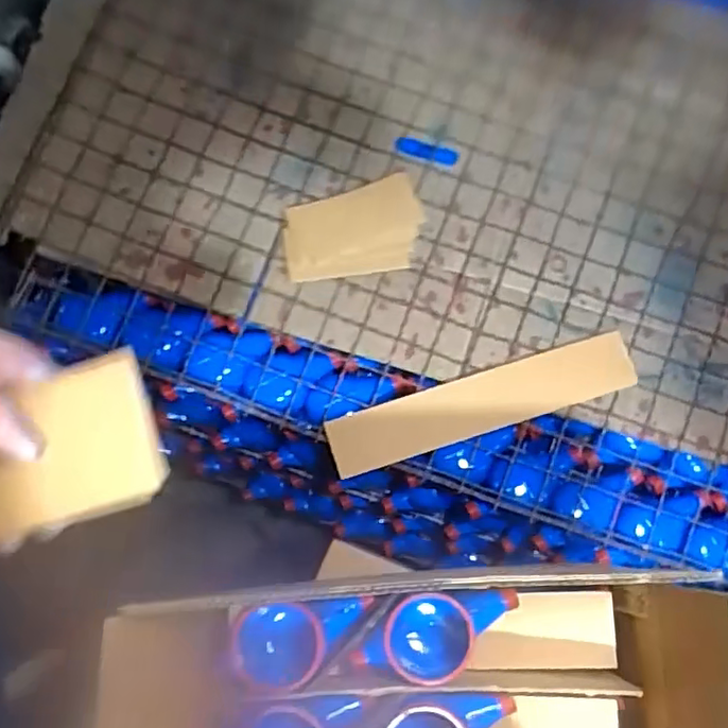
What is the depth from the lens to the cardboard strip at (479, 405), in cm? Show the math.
Edge pixels: (332, 452), (629, 355)
Real size across the view ≈ 37.6 cm
Size in pixels = sqrt((629 - 332)^2 + (452 - 355)^2) = 312 px
Focal length ≈ 660 px
Distance = focal length * real size / size in pixels = 660 * 37.6 / 312 = 79.5 cm
